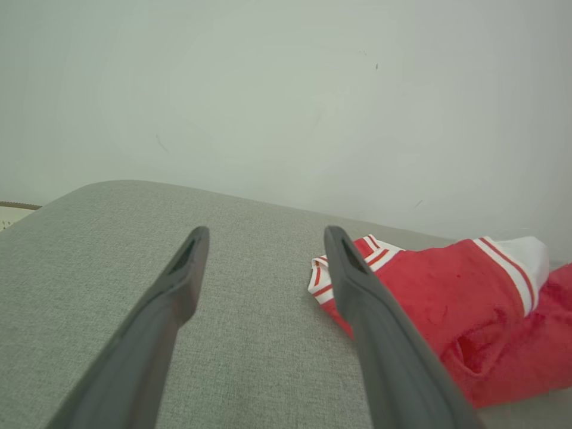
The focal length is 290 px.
Looking through the camera, the garment at (x=477, y=310) is about 20.0 cm away.
From the camera, the spot at pixel (x=24, y=203) is more distant than the spot at pixel (x=77, y=56) by 11.7 cm.
The distance between the camera and the spot at pixel (x=472, y=303) comes out to 20.3 cm.
The estimated depth of the spot at pixel (x=36, y=252) from the camera is 25.1 cm.
From the lens, the spot at pixel (x=237, y=317) is about 22.8 cm away.
The spot at pixel (x=400, y=331) has a depth from the camera of 6.7 cm.
From the lens, the spot at pixel (x=504, y=22) is about 49.1 cm away.
